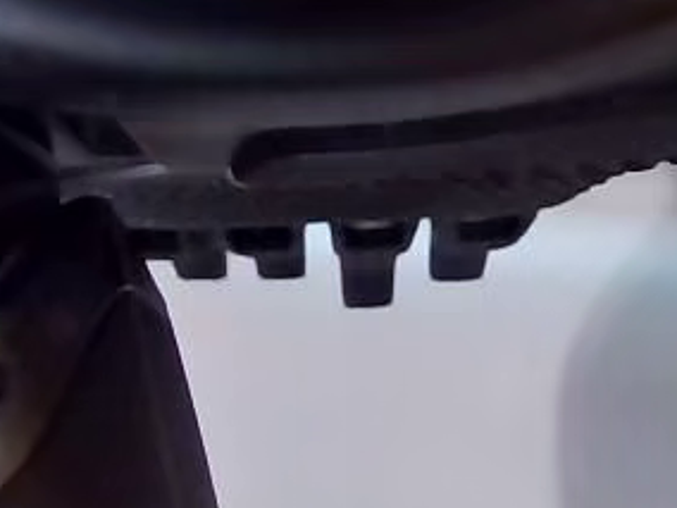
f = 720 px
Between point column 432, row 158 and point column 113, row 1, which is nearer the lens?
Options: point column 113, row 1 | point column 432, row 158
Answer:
point column 113, row 1
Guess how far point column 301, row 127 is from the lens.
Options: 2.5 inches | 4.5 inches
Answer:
2.5 inches
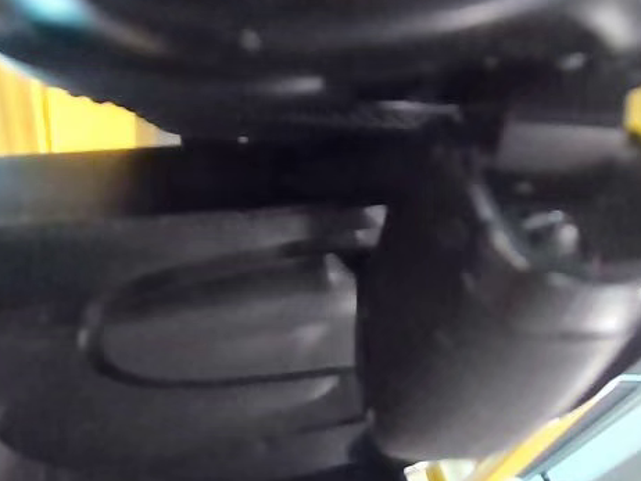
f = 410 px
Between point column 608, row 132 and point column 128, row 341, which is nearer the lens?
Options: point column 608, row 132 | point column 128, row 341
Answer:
point column 608, row 132
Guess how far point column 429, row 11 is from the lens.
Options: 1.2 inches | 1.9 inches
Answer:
1.9 inches
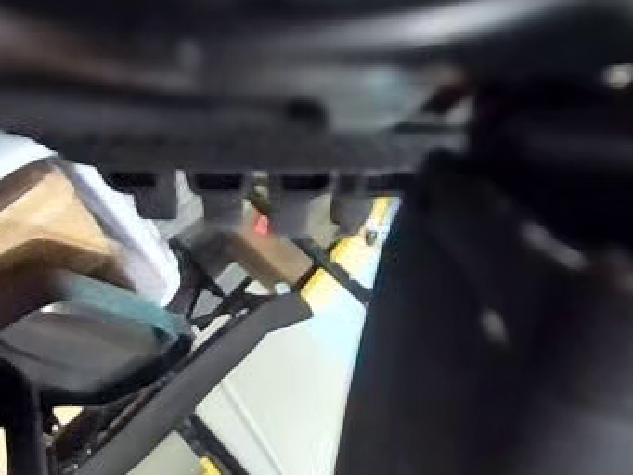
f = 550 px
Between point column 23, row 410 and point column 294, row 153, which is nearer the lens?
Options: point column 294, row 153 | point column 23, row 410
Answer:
point column 294, row 153
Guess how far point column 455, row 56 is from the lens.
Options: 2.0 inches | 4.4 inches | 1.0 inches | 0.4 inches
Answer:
2.0 inches
